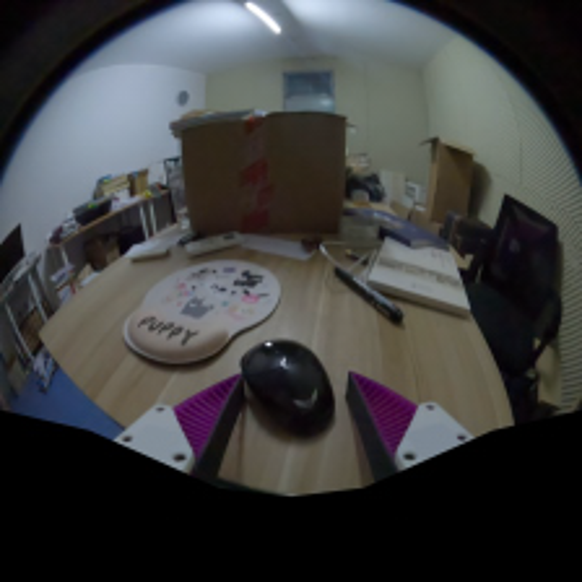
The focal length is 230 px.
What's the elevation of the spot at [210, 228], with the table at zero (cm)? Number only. 1.8
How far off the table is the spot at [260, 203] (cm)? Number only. 8.0
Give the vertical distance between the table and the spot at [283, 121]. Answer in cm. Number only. 28.7
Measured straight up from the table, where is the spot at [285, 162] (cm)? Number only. 18.1
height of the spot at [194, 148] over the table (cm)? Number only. 24.6
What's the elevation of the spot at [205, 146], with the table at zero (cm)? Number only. 24.5
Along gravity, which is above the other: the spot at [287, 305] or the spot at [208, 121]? spot at [208, 121]
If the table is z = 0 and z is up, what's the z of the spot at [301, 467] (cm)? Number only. 0.0
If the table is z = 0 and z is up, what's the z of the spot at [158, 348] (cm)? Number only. 1.7
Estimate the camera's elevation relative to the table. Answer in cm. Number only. 18.4
